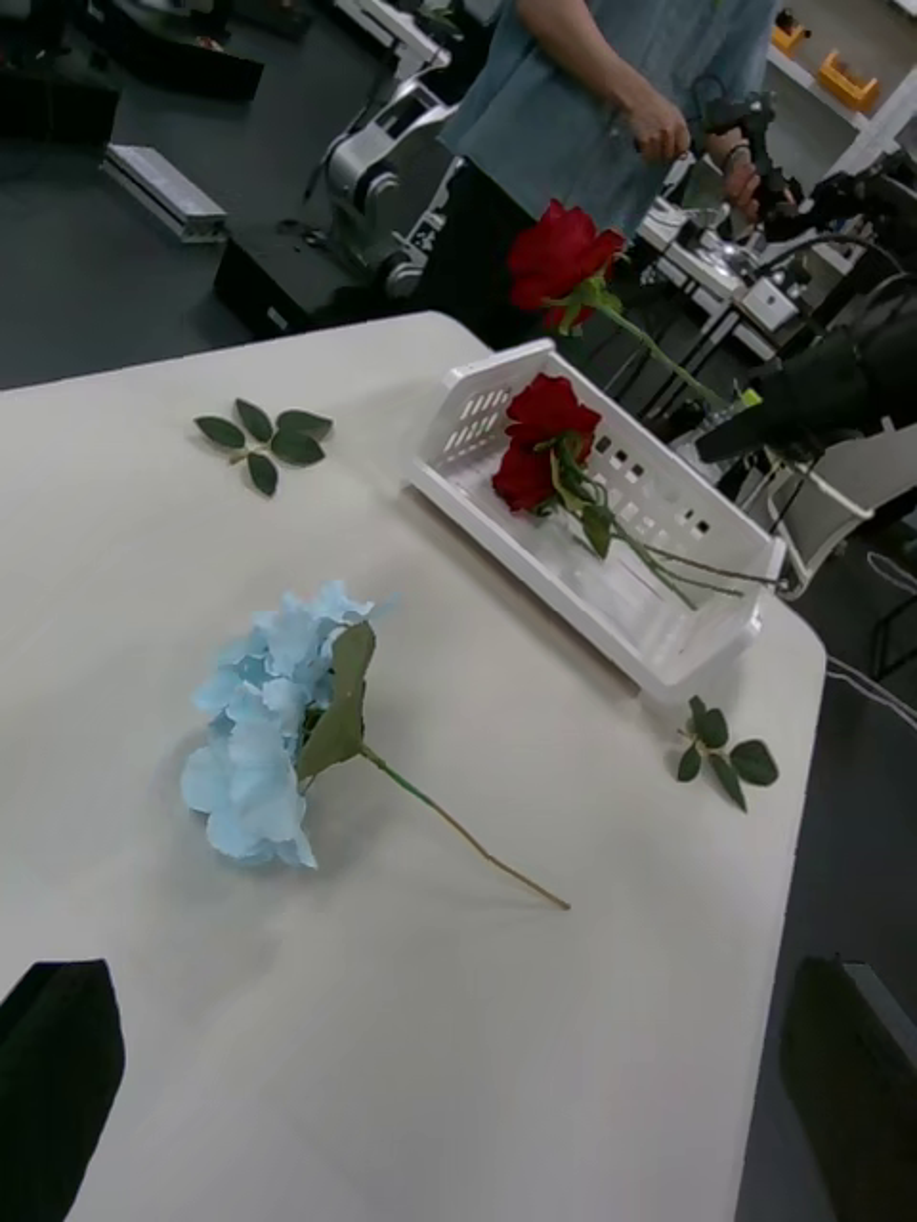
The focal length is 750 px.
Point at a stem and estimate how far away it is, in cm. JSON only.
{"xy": [553, 898], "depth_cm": 51.1}
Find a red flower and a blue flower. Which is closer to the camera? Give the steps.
Red flower: pixel (543, 409), depth ≈ 75.8 cm
Blue flower: pixel (249, 795), depth ≈ 37.3 cm
Compare the depths: 37.3 < 75.8
Answer: blue flower
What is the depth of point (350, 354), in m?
0.870
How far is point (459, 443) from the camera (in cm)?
80.7
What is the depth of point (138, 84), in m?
3.041
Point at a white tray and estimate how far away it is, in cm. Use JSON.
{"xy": [621, 608], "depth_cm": 78.4}
